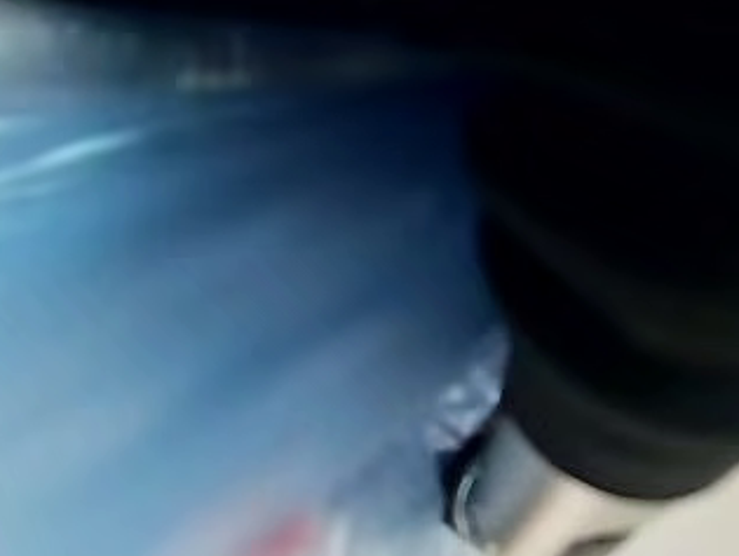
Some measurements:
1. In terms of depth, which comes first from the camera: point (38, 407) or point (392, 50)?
Looks like point (392, 50).
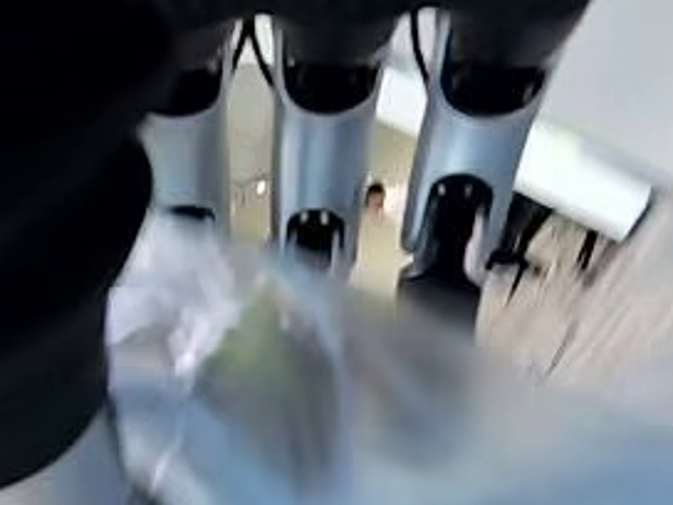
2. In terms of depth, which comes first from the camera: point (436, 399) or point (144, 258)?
Looks like point (436, 399).
